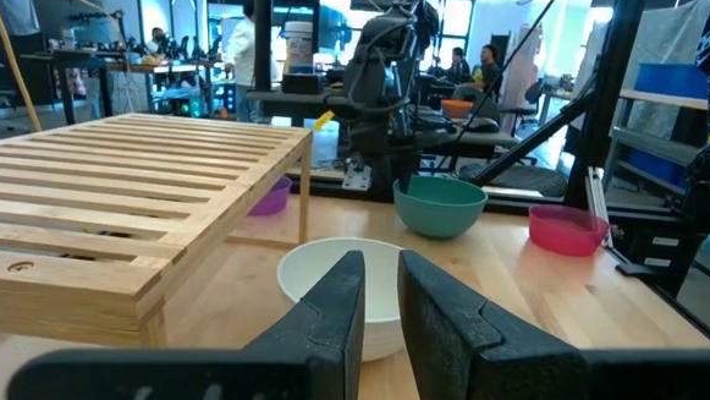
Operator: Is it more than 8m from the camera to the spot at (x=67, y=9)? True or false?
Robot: False.
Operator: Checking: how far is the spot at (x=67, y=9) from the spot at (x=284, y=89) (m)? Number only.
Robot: 3.48
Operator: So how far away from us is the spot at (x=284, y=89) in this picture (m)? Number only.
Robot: 1.16
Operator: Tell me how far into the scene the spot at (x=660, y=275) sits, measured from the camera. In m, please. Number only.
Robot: 0.77
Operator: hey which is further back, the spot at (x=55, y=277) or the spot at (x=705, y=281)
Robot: spot at (x=705, y=281)
